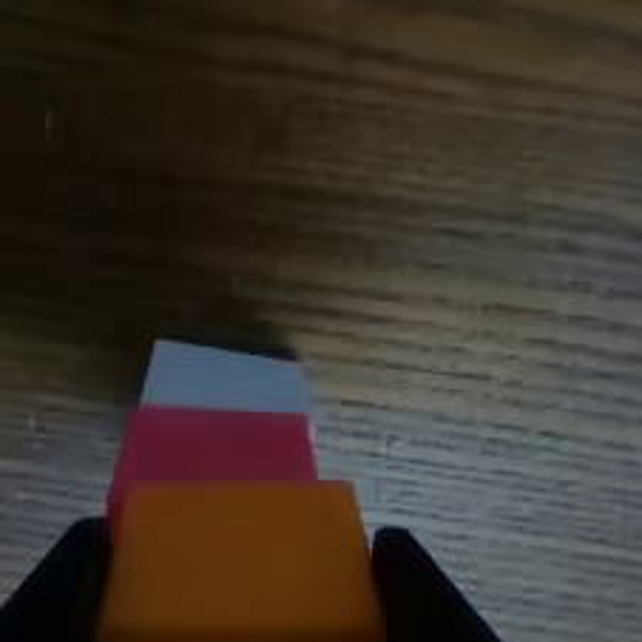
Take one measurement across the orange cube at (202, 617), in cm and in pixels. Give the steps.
True span ≈ 2.5 cm
Edge pixels: (100, 617), (379, 617)
Span in the image = 379 - 100 = 279 px
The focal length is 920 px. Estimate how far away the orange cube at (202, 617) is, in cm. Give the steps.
Depth = focal length * true span / span in the image = 920 * 2.5 / 279 = 8.2 cm
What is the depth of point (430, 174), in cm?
15.2
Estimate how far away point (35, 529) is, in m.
0.165
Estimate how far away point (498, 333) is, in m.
0.158
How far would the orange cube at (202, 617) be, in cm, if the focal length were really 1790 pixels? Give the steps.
Depth = focal length * true span / span in the image = 1790 * 2.5 / 279 = 16.0 cm
